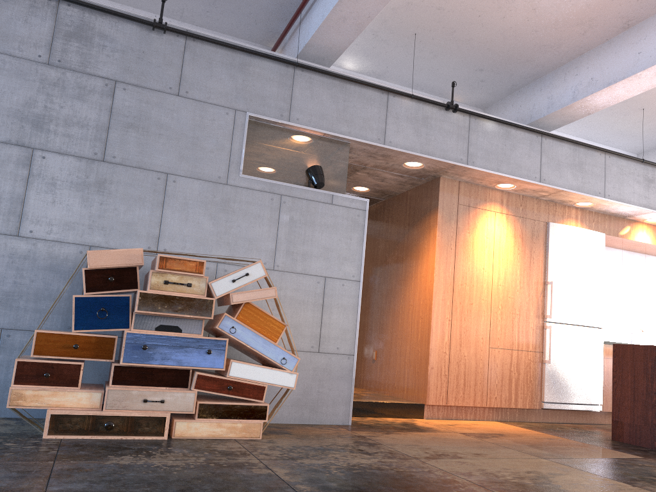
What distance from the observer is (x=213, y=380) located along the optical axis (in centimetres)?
404

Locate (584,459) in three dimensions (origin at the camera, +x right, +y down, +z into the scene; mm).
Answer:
(1814, 1564, 4424)

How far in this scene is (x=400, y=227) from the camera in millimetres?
7221

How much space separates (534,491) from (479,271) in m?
3.61

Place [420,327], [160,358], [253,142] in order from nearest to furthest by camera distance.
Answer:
[160,358]
[253,142]
[420,327]

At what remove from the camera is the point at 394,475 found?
10.9ft

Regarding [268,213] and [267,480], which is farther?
[268,213]

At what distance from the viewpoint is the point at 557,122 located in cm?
657

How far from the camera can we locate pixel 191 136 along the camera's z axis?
16.1 ft

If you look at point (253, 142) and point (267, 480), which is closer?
point (267, 480)

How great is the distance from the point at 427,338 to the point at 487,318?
813 millimetres

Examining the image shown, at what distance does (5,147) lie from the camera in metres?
4.32

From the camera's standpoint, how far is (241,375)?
413 cm

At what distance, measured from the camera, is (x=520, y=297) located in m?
6.80

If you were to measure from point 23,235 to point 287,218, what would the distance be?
2.10 metres

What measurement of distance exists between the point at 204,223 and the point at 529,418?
443cm

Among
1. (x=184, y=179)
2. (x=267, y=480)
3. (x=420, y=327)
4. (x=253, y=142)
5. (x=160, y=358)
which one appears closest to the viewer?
(x=267, y=480)

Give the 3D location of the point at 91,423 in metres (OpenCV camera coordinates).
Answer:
(-1.67, 1.06, 3.64)

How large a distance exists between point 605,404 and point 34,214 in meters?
6.68

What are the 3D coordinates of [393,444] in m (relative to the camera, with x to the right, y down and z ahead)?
(0.32, 1.43, 4.37)

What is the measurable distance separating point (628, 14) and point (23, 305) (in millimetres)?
5771

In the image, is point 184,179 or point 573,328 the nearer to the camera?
point 184,179

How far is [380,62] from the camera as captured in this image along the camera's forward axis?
21.5 feet
